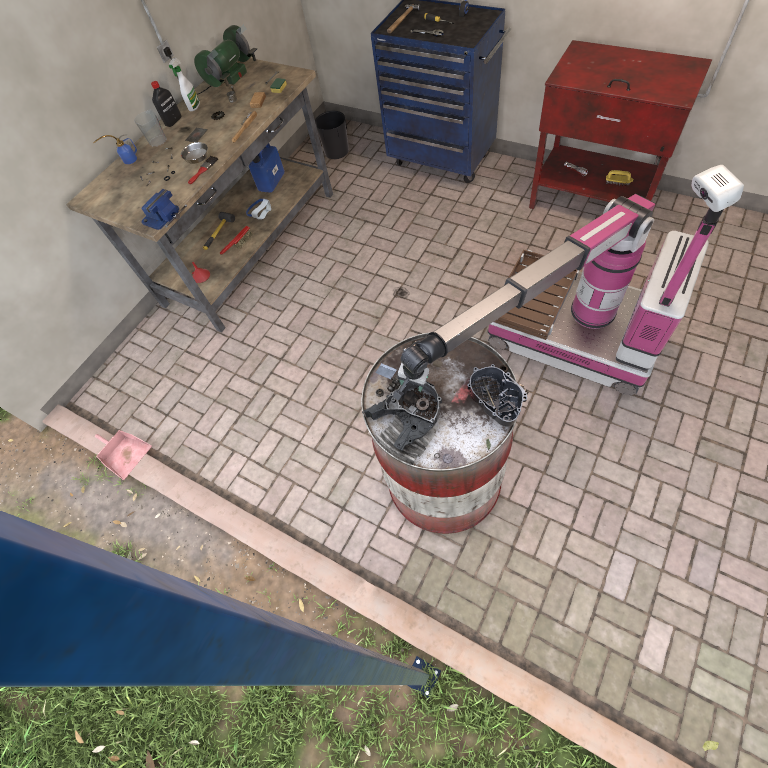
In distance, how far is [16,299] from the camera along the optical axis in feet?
8.808

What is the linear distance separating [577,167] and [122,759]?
4.008 metres

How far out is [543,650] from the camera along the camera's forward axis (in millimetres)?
2207

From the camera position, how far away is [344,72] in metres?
3.964

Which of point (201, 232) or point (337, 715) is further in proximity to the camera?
point (201, 232)

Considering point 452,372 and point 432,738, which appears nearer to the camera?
point 452,372

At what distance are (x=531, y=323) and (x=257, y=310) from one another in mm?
1757

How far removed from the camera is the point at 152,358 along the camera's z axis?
129.24 inches

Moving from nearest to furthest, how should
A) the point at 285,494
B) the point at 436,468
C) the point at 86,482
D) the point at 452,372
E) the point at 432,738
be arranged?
the point at 436,468
the point at 452,372
the point at 432,738
the point at 285,494
the point at 86,482

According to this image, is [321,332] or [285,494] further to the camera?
[321,332]

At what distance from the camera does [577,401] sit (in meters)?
2.773

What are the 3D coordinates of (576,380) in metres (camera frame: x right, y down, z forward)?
(1.070, -0.019, 2.836)

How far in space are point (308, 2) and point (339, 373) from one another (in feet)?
8.981

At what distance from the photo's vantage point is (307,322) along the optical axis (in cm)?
327.9

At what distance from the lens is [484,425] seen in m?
1.832

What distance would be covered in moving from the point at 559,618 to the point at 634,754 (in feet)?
1.710

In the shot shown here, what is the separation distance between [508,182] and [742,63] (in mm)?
1428

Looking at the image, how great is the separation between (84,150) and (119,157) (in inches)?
7.93

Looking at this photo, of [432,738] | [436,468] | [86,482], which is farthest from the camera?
[86,482]

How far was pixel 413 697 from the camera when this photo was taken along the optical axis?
2.179m

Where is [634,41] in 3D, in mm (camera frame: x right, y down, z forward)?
(1407, -1923, 2866)

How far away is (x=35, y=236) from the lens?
2.652m

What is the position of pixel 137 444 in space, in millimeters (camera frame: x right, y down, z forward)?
(-1407, 345, 2912)
